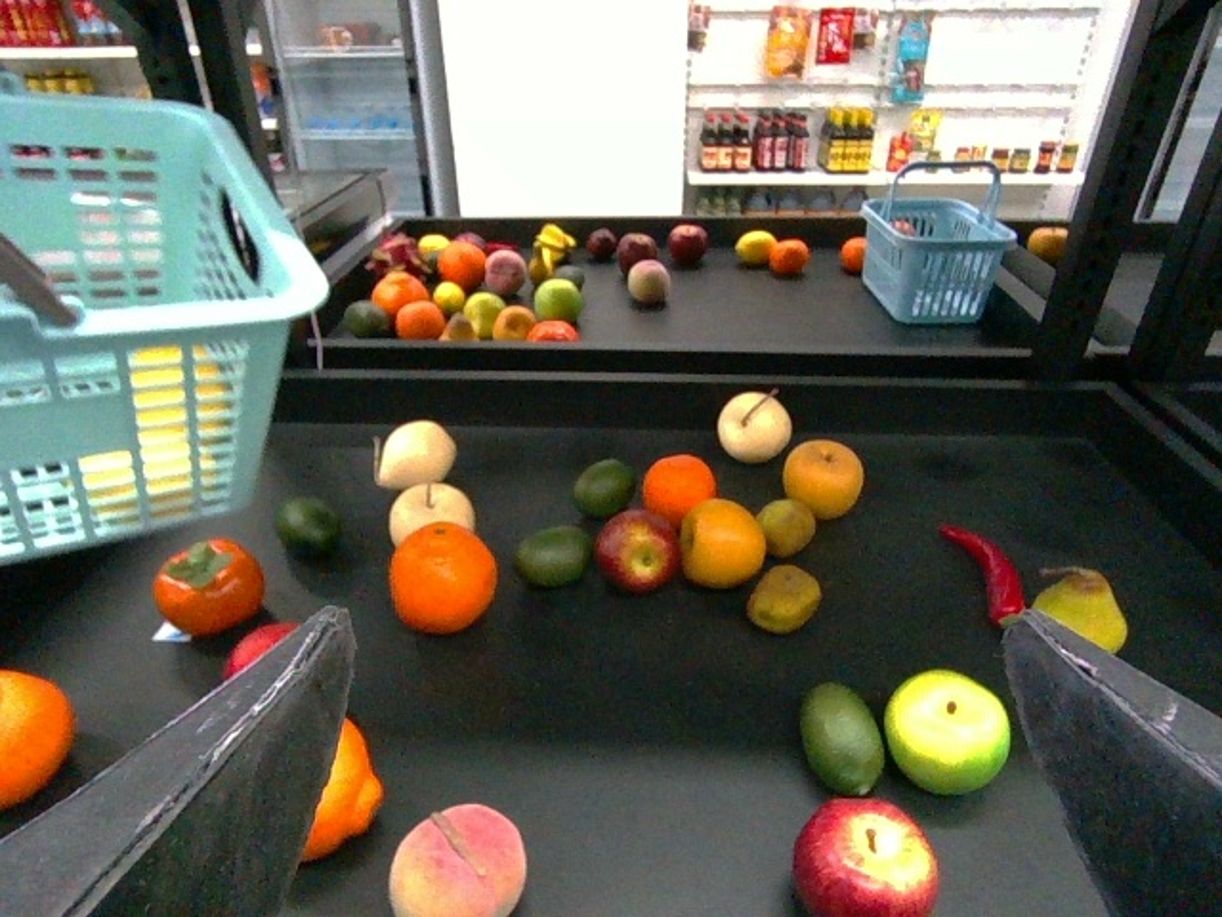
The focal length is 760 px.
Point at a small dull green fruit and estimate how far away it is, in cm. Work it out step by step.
Position in the image: (787, 593)
Endpoints: (767, 629), (801, 569)
Apparent size = √((801 − 767)² + (629 − 569)²) = 69 px
Physical size ≈ 6.6 cm
Distance = focal length × physical size ÷ apparent size = 760 × 6.6 ÷ 69 = 72.7 cm
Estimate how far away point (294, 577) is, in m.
0.767
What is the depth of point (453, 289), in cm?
140.6
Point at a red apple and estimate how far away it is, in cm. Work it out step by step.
Position in the image: (863, 858)
Endpoints: (795, 856), (934, 856)
Apparent size = 934 − 795 = 139 px
Physical size ≈ 8.3 cm
Distance = focal length × physical size ÷ apparent size = 760 × 8.3 ÷ 139 = 45.4 cm
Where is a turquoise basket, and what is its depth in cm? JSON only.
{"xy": [138, 402], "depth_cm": 44.7}
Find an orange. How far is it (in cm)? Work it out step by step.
Position in the image: (443, 572)
Endpoints: (443, 522), (443, 633)
Apparent size = 633 − 522 = 111 px
Physical size ≈ 9.9 cm
Distance = focal length × physical size ÷ apparent size = 760 × 9.9 ÷ 111 = 67.8 cm
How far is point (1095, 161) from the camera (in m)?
0.933
